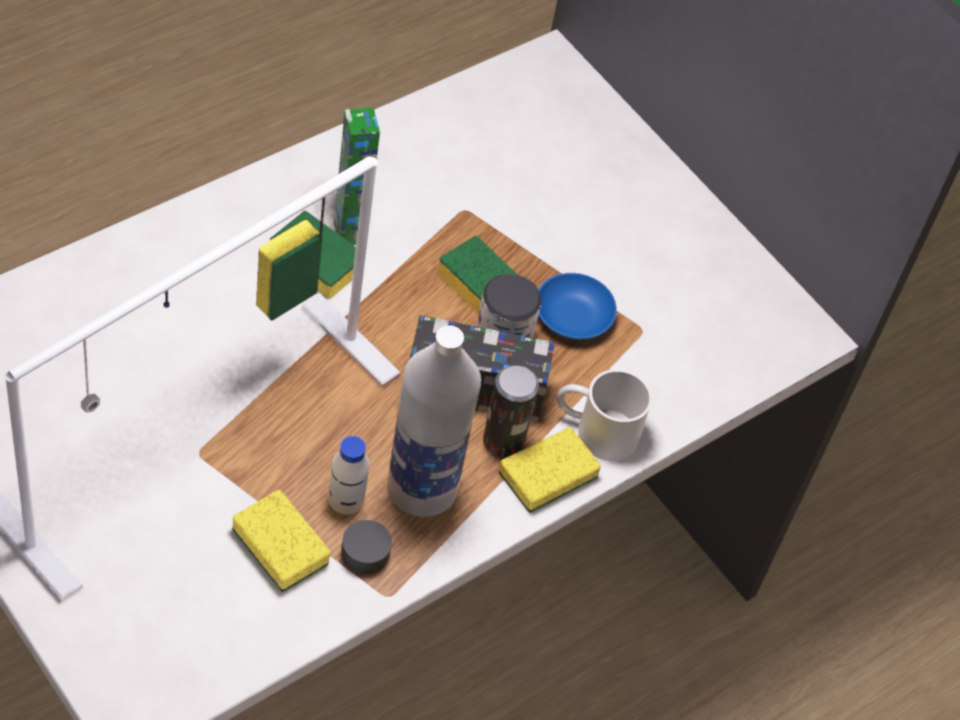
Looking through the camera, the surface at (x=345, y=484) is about 237 cm away.
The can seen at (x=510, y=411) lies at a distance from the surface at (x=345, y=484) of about 22 cm.
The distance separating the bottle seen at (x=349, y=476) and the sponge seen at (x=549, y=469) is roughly 26 cm.
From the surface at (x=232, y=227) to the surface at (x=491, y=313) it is 40 cm.
